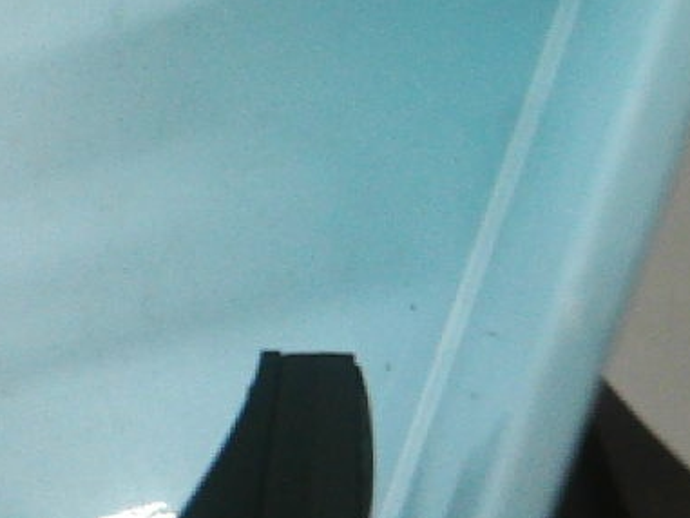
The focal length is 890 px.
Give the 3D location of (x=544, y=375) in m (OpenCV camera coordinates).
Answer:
(0.025, 0.015, 0.114)

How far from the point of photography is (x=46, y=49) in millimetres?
187

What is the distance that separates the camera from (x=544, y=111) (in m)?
0.171

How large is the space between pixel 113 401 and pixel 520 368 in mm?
93

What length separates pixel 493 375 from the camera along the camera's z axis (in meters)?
0.154

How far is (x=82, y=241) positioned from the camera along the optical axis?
0.187 metres

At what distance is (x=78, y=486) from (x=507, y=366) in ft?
0.329

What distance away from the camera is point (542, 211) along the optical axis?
151 millimetres

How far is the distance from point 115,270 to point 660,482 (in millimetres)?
132

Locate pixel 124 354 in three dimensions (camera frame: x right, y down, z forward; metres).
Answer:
(-0.044, 0.019, 0.190)

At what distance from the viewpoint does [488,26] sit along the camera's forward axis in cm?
17.4

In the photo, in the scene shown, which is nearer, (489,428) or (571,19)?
(489,428)

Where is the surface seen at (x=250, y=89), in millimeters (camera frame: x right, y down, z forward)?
(-19, -34, 179)

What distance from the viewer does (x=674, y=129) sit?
219 mm

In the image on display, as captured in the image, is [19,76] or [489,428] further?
[19,76]

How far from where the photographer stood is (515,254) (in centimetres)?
16.1

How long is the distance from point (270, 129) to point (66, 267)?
50mm

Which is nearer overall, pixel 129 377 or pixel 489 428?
pixel 489 428

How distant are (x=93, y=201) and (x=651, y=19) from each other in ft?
0.373

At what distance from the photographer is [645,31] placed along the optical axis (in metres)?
0.139
